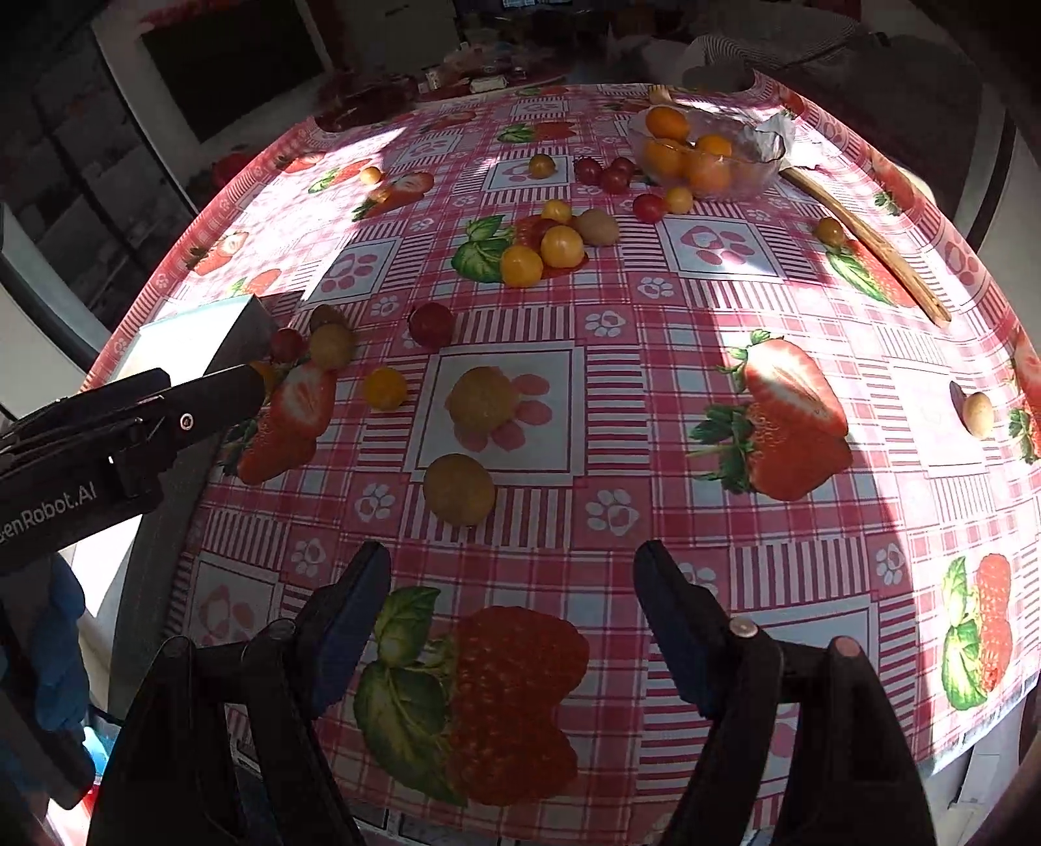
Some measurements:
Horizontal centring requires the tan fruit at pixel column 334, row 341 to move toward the right.
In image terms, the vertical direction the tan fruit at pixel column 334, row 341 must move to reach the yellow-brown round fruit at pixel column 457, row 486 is down.
